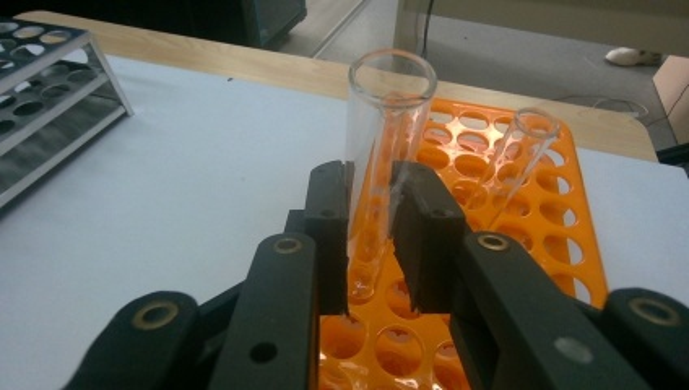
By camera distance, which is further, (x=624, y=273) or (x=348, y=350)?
(x=624, y=273)

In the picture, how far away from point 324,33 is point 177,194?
1.945m

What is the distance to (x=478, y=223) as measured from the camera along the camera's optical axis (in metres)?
0.169

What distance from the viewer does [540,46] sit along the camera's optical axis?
6.390 ft

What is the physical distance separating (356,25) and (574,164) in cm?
210.1

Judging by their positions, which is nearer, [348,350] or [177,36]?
[348,350]

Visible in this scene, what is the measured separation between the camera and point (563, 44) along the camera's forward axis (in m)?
1.962

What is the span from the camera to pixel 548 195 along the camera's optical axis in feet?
0.618

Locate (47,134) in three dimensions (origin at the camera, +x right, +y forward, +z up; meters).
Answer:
(-0.218, 0.257, 0.045)

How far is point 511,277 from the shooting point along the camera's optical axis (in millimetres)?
62

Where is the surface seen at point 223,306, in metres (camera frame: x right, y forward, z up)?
(-0.023, 0.068, -0.022)

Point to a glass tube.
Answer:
(382, 137)

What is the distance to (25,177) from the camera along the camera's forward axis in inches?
9.48

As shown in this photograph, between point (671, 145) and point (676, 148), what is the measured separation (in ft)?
1.448

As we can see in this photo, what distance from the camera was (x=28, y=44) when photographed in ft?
0.801

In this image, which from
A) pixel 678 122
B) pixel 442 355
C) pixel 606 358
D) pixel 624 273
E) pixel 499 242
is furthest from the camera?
pixel 678 122

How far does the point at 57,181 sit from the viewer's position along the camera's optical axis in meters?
0.259

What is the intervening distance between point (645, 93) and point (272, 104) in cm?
201.6
